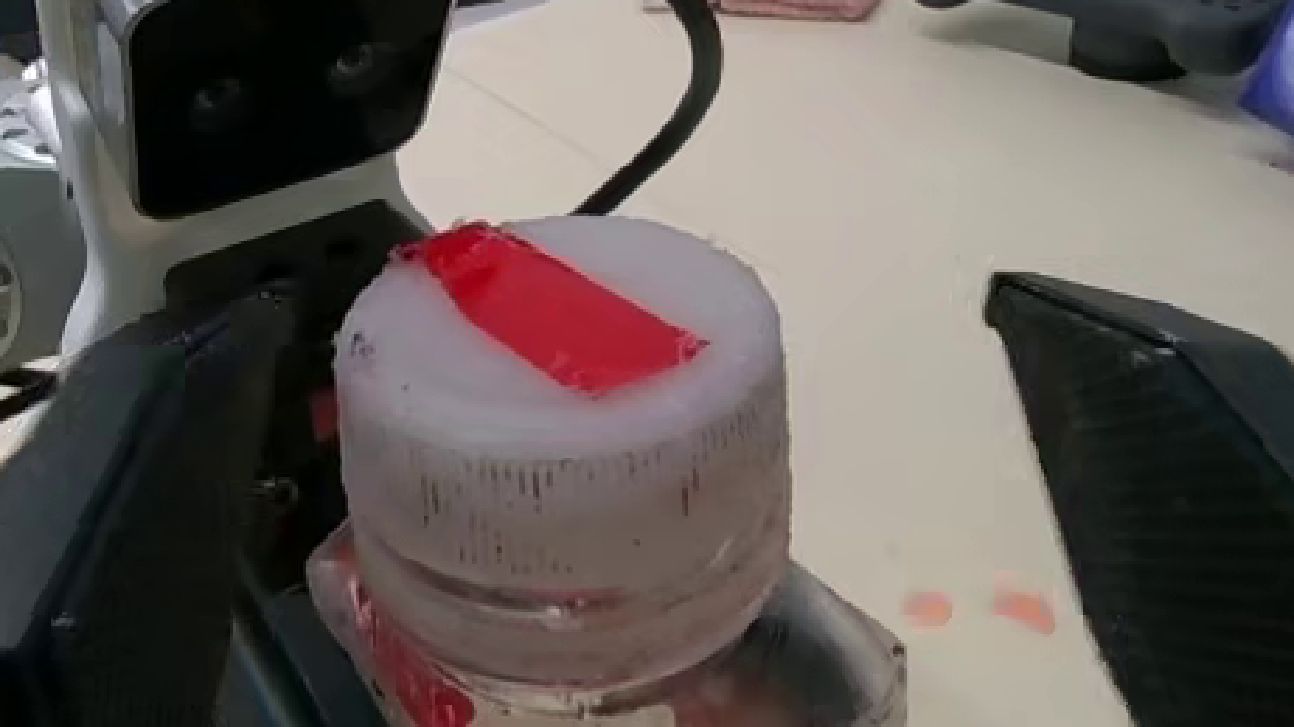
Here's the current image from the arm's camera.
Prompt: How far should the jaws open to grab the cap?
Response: 4 cm

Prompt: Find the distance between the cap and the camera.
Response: 9 cm

